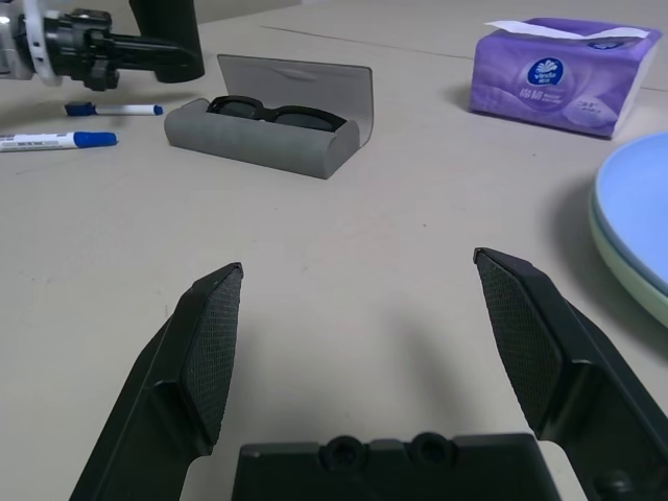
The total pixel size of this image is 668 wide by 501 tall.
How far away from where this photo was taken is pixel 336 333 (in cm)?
18.4

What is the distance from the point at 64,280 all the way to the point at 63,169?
0.14 metres

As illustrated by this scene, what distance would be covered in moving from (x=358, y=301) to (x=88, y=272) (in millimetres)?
152

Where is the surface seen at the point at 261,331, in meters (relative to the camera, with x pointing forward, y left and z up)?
(0.185, 0.030, -0.037)

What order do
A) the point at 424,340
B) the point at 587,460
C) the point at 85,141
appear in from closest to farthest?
the point at 587,460
the point at 424,340
the point at 85,141

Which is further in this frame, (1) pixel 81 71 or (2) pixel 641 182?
(1) pixel 81 71

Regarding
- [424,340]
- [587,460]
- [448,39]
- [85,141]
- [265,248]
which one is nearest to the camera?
[587,460]

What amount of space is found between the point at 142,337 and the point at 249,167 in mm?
157

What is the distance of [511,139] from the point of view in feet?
1.08

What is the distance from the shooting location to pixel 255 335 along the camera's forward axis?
0.600ft

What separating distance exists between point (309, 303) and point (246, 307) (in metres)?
0.03

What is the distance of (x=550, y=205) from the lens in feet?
0.84

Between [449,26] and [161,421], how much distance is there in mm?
713

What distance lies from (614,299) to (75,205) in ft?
1.08

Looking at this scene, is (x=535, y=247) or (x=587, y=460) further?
(x=535, y=247)

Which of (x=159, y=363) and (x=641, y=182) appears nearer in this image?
(x=159, y=363)

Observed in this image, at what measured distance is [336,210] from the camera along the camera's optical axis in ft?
0.84

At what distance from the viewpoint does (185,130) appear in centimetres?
31.7

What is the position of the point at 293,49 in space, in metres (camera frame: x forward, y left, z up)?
(0.558, 0.048, 0.274)

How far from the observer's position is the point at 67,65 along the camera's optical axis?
344 mm

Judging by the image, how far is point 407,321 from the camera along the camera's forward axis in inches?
7.41

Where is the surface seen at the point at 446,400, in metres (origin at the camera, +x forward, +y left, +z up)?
(0.158, -0.045, -0.058)

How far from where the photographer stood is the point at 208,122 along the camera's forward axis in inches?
12.27
